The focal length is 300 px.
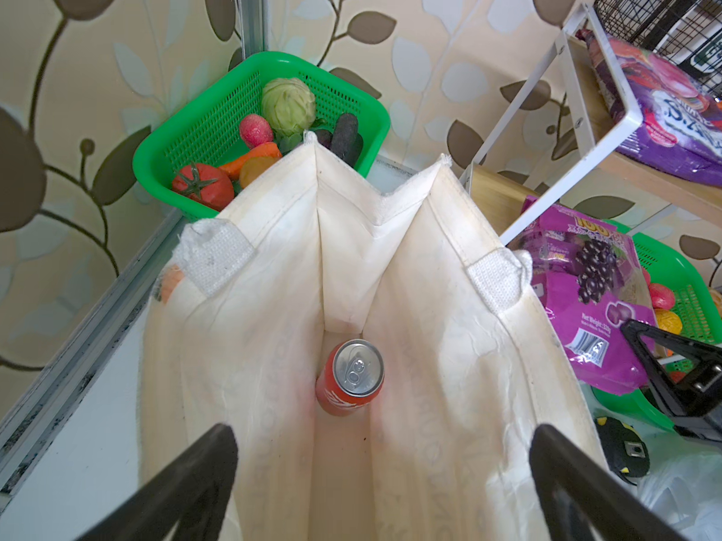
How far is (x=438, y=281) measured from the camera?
0.811ft

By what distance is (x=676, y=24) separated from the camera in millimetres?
285

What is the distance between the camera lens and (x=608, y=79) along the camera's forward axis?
0.217 meters

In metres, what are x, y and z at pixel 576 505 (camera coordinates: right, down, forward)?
(0.052, 0.053, 0.069)

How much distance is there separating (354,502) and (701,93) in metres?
0.498

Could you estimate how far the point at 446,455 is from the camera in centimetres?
26.7

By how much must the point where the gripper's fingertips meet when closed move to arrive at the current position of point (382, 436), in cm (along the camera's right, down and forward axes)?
(2.0, 13.1, 26.0)

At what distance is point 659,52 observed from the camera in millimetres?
307

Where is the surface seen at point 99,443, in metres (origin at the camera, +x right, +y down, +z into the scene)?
(-0.265, 0.165, 0.331)

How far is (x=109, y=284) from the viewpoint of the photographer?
0.438 meters

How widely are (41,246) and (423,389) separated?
0.407 metres

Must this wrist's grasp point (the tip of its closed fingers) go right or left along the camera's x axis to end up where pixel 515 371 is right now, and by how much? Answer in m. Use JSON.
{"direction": "right", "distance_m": 0.100}

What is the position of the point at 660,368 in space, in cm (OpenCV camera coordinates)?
(27.6, 8.4, 25.5)

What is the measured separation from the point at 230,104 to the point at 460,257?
0.470 metres

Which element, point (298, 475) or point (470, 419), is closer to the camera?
point (470, 419)

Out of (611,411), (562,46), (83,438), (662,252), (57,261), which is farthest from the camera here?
(662,252)

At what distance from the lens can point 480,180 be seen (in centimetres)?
42.3

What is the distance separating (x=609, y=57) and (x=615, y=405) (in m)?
0.477

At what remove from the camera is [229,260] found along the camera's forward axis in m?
0.187

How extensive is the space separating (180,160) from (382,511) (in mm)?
492

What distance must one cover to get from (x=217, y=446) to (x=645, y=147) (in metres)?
0.284

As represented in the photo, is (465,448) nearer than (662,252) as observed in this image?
Yes

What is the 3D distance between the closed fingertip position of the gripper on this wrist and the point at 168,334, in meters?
0.126

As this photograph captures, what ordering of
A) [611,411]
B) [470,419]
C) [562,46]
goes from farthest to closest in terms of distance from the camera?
[611,411], [562,46], [470,419]

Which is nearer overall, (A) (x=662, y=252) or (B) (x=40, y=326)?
(B) (x=40, y=326)

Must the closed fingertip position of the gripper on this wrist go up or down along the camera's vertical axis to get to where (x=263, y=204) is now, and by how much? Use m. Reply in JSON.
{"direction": "up", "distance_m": 0.090}

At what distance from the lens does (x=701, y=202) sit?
0.200 metres
